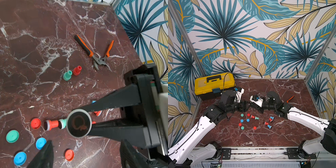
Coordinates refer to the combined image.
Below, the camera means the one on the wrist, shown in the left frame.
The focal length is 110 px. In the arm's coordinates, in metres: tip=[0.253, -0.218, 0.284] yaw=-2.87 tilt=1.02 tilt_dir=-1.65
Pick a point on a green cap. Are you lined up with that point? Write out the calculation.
Green cap: at (12, 136)
Going straight down, the gripper lands at: (37, 141)
Offset right in the picture ~ -0.061 m
Offset up in the picture ~ 0.011 m
Picture right, in the arm's axes = (cos(yaw), sin(yaw)) = (cos(-2.87), sin(-2.87)) = (-0.963, -0.268)
Picture up, in the arm's axes = (-sin(yaw), cos(yaw)) = (0.268, -0.963)
Move = offset right * picture right + offset up * picture up = -0.061 * (-0.963, -0.268) + 0.011 * (0.268, -0.963) = (0.062, 0.006) m
Target = tip + move = (0.253, -0.218) + (0.062, 0.006) = (0.315, -0.212) m
Distance to move = sqrt(0.062**2 + 0.006**2) = 0.062 m
Lined up (within 0.02 m)? 0.062 >= 0.02, so no
